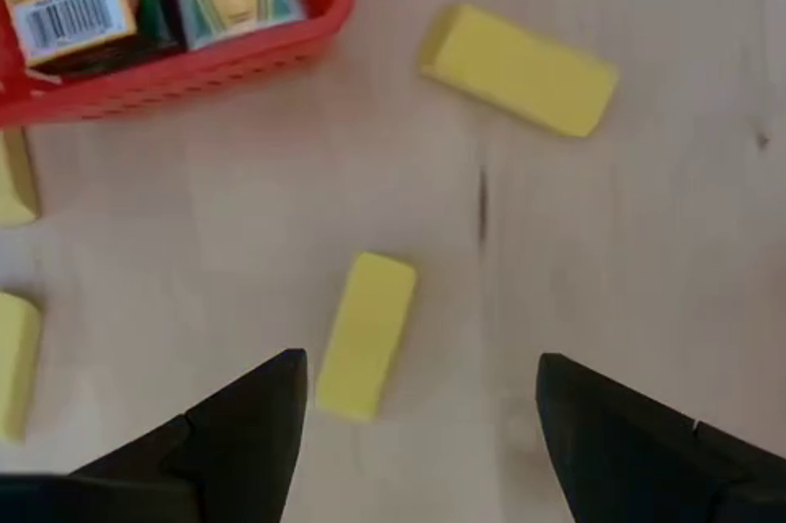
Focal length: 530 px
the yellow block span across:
2 cm
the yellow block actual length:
6 cm
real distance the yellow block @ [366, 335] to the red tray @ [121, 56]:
12 cm
